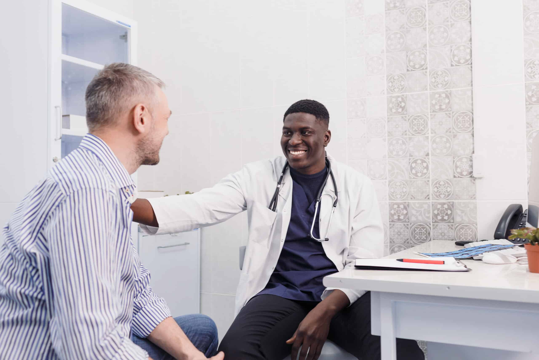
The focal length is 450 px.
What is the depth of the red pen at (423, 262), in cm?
129.3
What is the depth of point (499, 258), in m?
1.421
